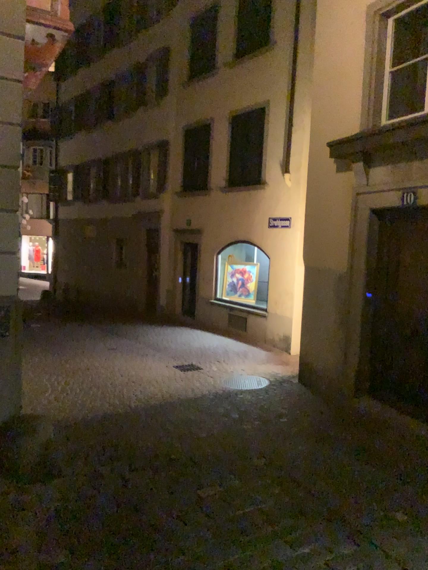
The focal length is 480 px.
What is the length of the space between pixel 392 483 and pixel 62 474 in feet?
8.24

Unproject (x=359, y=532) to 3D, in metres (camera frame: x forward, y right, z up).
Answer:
(2.94, 0.90, -1.57)

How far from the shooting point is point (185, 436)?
4504mm

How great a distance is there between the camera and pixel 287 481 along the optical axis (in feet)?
11.8

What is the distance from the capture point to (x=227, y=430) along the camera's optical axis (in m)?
4.68

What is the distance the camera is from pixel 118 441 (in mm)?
4367

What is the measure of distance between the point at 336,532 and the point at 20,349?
255 cm

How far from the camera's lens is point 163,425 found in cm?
478

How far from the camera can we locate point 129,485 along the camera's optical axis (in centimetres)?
350

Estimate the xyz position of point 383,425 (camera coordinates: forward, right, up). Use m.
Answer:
(4.82, 1.72, -1.48)

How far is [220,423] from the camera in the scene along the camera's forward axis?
4859mm

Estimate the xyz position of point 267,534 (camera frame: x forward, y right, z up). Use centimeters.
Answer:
(288, 33, -154)

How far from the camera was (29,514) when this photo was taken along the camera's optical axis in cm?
302

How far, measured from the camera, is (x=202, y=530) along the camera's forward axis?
2.90 metres

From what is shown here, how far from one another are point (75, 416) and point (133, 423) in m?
0.64
